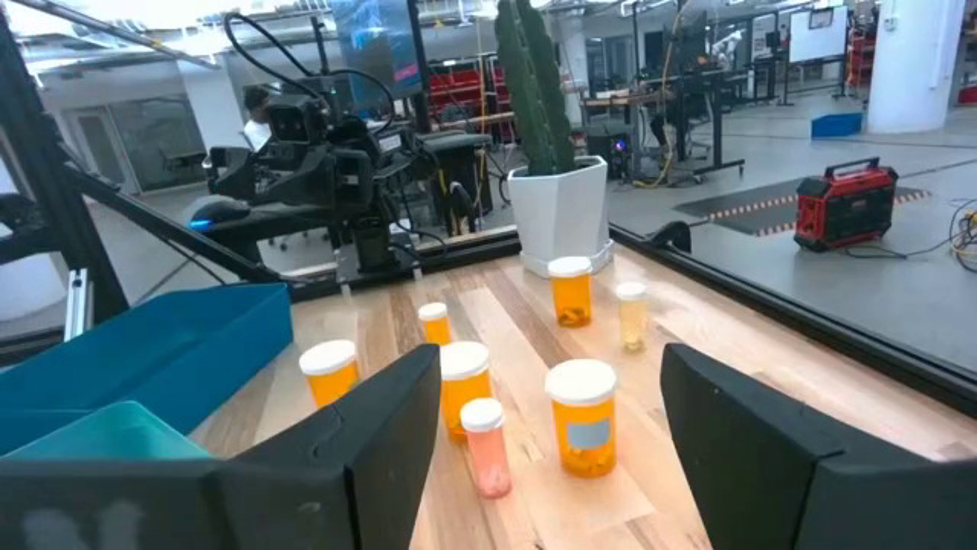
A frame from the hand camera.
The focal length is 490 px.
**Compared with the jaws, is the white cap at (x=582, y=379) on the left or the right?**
Right, no doubt.

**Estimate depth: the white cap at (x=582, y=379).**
About 31.7 cm.

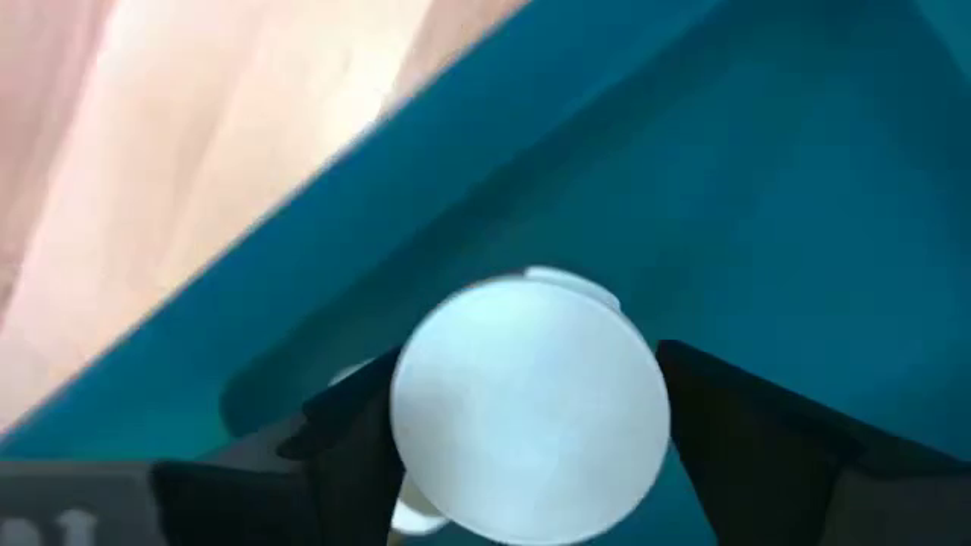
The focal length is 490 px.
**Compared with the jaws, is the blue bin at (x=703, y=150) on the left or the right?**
Right, no doubt.

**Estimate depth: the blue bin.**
About 13.8 cm.

